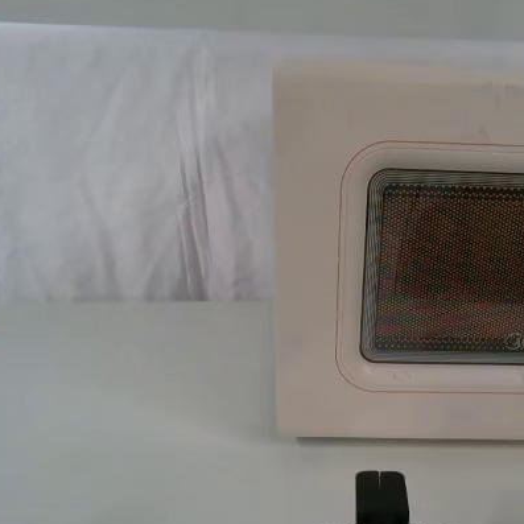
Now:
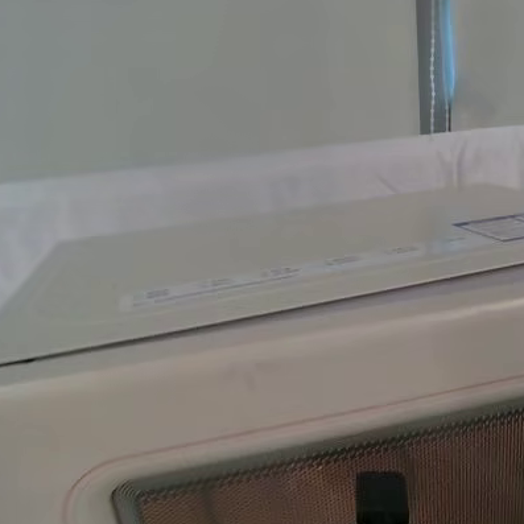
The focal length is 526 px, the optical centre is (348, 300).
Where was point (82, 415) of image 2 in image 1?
[374, 99]
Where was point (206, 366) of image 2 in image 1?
[466, 82]
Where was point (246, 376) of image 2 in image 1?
[492, 98]
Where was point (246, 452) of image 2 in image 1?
[475, 164]
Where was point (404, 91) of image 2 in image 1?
out of view
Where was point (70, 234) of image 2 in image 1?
hidden
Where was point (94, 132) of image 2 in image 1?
[286, 21]
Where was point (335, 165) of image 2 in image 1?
[510, 58]
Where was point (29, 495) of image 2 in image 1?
[324, 155]
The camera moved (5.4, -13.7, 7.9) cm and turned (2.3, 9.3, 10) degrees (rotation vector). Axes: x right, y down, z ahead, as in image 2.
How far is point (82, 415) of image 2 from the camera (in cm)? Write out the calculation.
Same point in image 1: (374, 99)
Lens distortion: small
With the camera's turn undone = (374, 99) rotated by (-2.3, -9.3, -10) degrees = (256, 127)
Disparity in y = 127 - 415 = -288 px
Pixels from centre = 127 - 300 = -173 px
Depth = (focal length * move down - pixels from centre * move ahead) / disparity = (526 * (-13.7) - (-173) * 7.9) / (-288) = (-7206.2 - (-1366.7)) / (-288) = -5839.5 / (-288) = 20.3 cm
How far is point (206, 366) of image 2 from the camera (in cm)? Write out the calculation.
Same point in image 1: (466, 82)
Lens distortion: small
With the camera's turn undone = (466, 82) rotated by (-2.3, -9.3, -10) degrees = (342, 100)
Disparity in y = 100 - 366 = -266 px
Pixels from centre = 100 - 300 = -200 px
Depth = (focal length * move down - pixels from centre * move ahead) / disparity = (526 * (-13.7) - (-200) * 7.9) / (-266) = (-7206.2 - (-1580)) / (-266) = -5626.2 / (-266) = 21.2 cm
